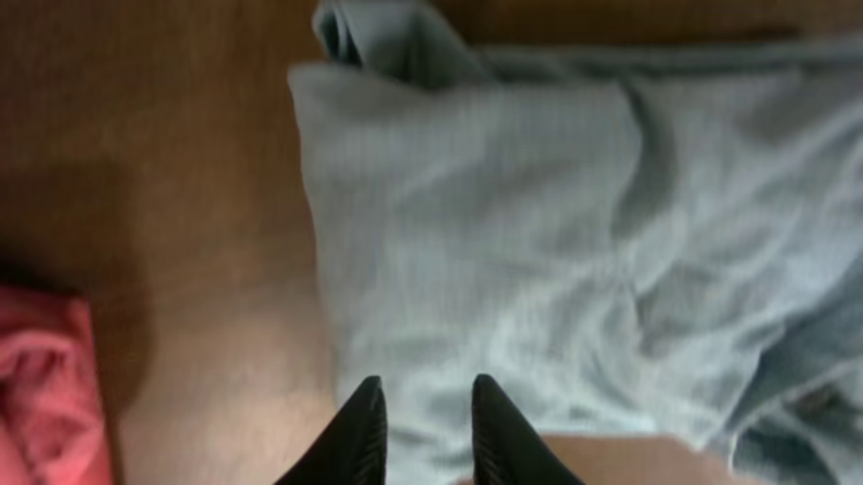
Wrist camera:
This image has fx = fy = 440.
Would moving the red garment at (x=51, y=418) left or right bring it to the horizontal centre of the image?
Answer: right
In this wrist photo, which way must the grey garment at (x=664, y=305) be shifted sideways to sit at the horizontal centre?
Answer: left
